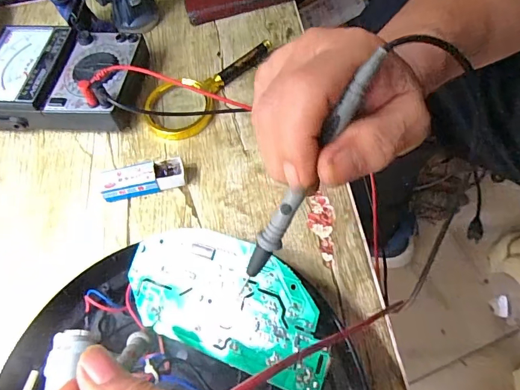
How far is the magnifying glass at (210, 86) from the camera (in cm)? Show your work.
Edge pixels: (144, 103), (269, 52)
Real size ≈ 13.8 cm
Apparent size = √((269 - 144)² + (103 - 52)²) = 135 px
Focal length ≈ 410 px
Distance = focal length · real size / apparent size = 410 · 13.8 / 135 = 41.9 cm
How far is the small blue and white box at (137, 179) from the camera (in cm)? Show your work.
Edge pixels: (100, 188), (184, 170)
Real size ≈ 7.6 cm
Apparent size = √((184 - 100)² + (188 - 170)²) = 86 px
Distance = focal length · real size / apparent size = 410 · 7.6 / 86 = 36.2 cm
